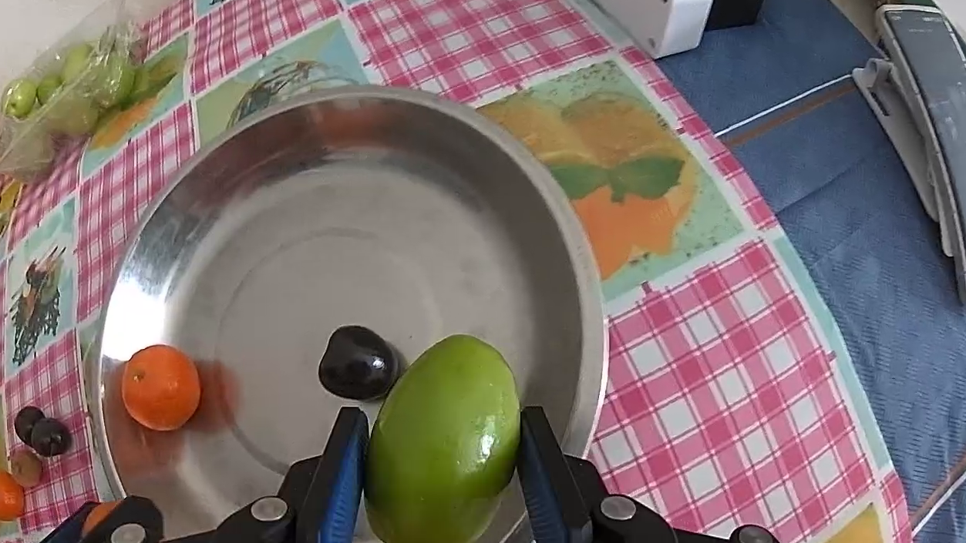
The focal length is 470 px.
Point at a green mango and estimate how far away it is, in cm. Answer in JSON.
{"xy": [443, 442], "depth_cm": 10.2}
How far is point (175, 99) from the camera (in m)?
0.288
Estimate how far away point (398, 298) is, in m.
0.202
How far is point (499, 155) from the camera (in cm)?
17.8
